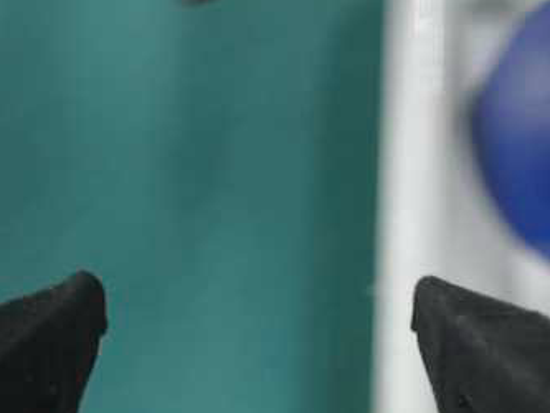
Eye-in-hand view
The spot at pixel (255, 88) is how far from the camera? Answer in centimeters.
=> 27.3 centimeters.
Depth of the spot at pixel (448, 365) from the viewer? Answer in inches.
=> 5.4 inches from the camera.
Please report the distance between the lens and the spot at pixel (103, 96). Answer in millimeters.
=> About 267 millimeters.
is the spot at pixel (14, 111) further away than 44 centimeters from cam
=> No
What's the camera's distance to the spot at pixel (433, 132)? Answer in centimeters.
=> 22.8 centimeters from the camera.
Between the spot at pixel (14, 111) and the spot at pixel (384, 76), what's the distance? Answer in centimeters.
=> About 9.3 centimeters, straight-line.
